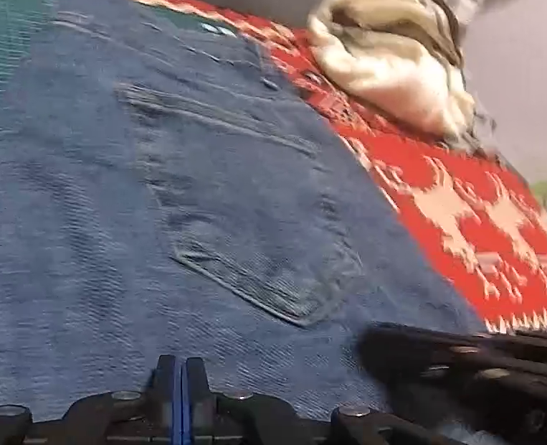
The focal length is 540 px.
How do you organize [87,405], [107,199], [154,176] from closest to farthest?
[87,405], [107,199], [154,176]

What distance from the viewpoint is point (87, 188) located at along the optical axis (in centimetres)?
19.4

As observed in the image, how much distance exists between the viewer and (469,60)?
1.426 metres

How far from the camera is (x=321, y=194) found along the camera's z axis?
0.282 m

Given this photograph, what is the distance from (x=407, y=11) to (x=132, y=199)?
401mm

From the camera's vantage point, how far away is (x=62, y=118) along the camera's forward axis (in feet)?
0.686

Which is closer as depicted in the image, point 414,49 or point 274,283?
point 274,283

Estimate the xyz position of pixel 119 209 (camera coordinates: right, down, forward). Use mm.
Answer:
(-59, -5, 198)

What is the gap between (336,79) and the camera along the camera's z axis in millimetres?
501

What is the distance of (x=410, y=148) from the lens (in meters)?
0.475

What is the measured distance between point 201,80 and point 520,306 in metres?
0.270

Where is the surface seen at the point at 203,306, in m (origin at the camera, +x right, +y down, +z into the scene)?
(-0.024, 0.030, 0.187)

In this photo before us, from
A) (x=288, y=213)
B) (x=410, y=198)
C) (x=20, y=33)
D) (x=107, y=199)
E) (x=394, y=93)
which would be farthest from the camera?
(x=394, y=93)

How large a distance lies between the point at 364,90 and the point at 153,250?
0.351m

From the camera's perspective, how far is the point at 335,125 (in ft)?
1.393

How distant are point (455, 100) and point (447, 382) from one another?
1.394 ft

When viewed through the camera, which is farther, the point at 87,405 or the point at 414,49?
the point at 414,49

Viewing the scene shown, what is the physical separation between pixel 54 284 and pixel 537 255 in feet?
1.417

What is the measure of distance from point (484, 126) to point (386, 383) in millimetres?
481

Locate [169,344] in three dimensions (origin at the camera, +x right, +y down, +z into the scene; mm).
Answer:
(-33, 40, 167)

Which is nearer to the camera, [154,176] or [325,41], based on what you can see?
[154,176]

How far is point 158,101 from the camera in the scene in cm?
25.3

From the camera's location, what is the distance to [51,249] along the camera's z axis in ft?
0.542
